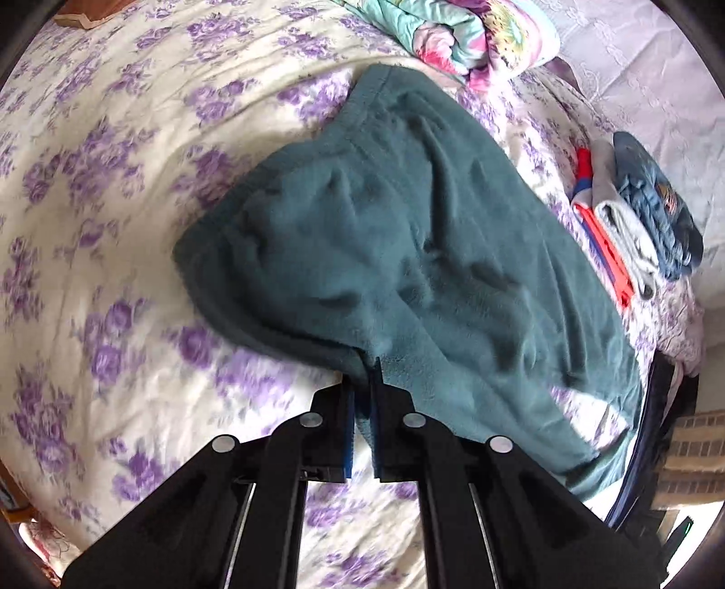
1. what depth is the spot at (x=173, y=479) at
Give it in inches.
Approx. 1.9 inches
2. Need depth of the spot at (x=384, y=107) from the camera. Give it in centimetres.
Approx. 16.5 centimetres
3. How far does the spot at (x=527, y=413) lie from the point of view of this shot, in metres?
Approx. 0.177 metres
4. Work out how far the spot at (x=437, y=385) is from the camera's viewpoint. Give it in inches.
Approx. 5.8 inches
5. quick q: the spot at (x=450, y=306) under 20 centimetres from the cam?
Yes
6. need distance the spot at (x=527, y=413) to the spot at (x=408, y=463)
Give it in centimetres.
Approx. 17.1 centimetres
